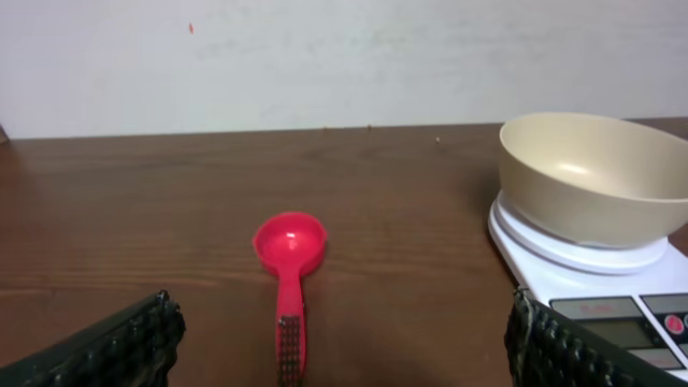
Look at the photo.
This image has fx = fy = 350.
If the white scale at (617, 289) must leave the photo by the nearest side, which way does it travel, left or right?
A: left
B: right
B
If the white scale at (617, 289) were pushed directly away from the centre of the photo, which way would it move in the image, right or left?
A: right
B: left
A
